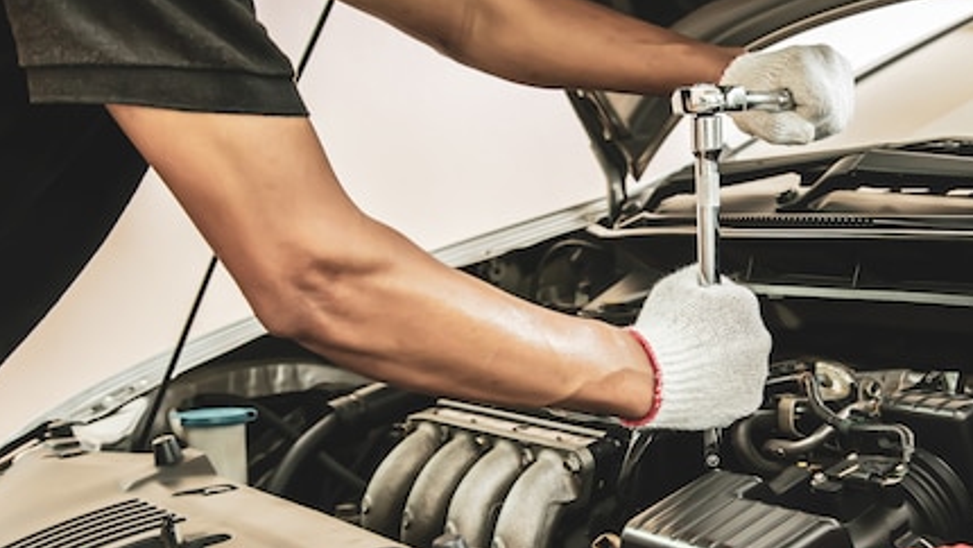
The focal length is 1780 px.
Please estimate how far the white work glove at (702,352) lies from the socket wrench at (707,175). Around 19 centimetres.
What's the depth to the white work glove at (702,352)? Around 168 centimetres.
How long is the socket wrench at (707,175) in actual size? Maybe 37 centimetres.
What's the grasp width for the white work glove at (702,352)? It measures about 12 centimetres.
